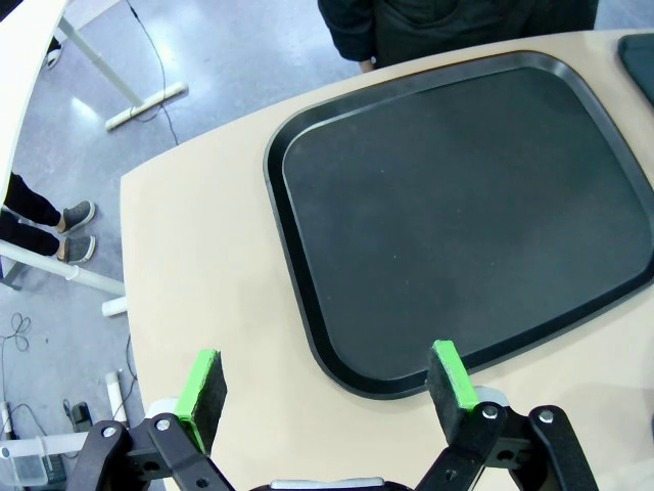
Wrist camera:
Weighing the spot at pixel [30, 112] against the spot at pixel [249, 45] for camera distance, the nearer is the spot at pixel [249, 45].
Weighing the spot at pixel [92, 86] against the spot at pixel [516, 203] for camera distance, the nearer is the spot at pixel [516, 203].
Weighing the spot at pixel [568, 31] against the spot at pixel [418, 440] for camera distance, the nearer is the spot at pixel [418, 440].
